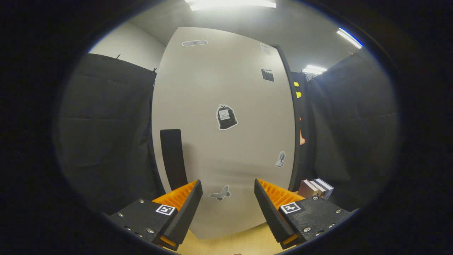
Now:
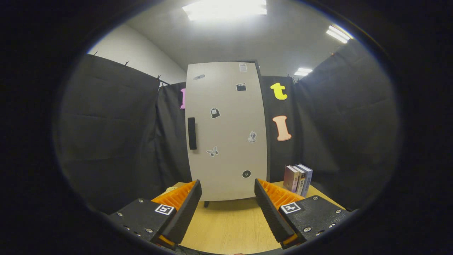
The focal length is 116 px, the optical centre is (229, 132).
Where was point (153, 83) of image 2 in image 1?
[147, 77]
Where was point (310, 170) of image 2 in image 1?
[331, 188]
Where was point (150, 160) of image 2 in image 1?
[143, 165]
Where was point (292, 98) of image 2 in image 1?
[306, 97]
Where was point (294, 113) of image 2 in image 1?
[309, 114]
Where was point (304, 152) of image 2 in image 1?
[316, 159]
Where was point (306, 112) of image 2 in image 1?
[321, 114]
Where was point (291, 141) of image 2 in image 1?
[304, 146]
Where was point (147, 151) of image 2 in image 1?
[139, 154]
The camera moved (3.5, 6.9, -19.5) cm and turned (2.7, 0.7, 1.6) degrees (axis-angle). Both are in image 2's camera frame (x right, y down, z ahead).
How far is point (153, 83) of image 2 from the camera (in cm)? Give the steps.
Match in image 1: (147, 77)
Lens distortion: too large to triangulate
Depth by eye ≈ 116.3 cm
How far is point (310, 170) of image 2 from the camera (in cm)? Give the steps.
Match in image 1: (331, 188)
Lens distortion: too large to triangulate
Depth by eye ≈ 48.6 cm
